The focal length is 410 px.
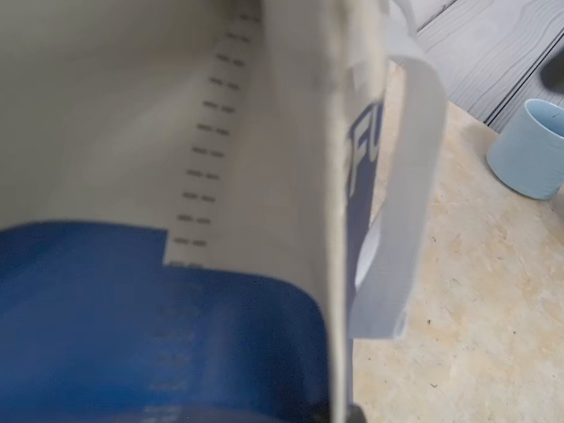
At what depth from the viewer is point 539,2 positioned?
0.54 m

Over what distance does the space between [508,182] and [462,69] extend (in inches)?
9.28

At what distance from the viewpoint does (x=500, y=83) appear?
23.89 inches

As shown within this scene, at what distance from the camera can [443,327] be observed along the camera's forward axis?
0.34 meters

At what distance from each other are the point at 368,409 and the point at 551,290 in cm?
25.1

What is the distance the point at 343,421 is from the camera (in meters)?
0.08

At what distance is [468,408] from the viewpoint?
29.8cm

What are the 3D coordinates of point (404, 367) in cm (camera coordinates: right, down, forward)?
(9.4, 10.9, 30.8)

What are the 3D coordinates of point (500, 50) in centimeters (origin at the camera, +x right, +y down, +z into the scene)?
(34.2, -23.3, 59.1)

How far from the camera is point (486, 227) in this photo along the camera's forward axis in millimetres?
436

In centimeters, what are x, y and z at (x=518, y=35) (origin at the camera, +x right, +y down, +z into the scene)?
(35.8, -24.7, 56.8)

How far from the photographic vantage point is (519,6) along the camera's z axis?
55.4cm

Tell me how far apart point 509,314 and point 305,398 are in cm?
34.9

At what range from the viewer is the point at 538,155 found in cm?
46.3

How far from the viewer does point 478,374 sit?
0.32 metres
